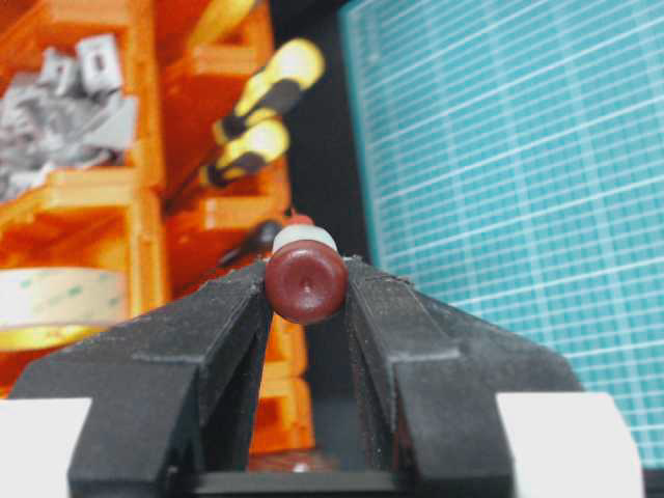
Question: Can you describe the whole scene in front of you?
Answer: Your dark gripper fingers are holding an object with a round, dark red end over a black surface. To the left are orange bins with a roll of tape, a pile of grey pieces and some yellow-and-black handled tools. To the right is a teal mat marked with a white grid.

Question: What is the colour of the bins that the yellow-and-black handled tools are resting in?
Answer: Orange

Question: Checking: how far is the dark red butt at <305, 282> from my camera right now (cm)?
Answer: 13.9 centimetres

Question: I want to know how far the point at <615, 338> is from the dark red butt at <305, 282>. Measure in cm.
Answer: 34.6 centimetres

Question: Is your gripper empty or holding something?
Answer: Your gripper is holding an object with a round, dark red end.

